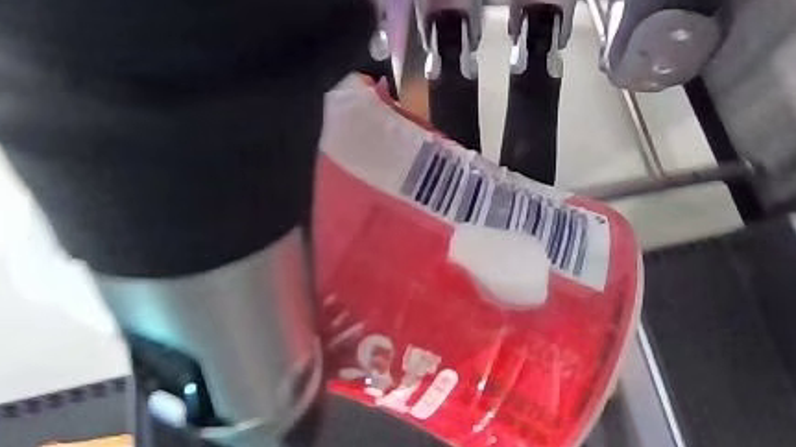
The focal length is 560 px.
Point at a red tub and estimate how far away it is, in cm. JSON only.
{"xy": [471, 307], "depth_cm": 9.7}
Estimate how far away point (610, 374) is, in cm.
10.6
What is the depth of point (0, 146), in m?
0.054
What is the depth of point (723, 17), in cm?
11.5
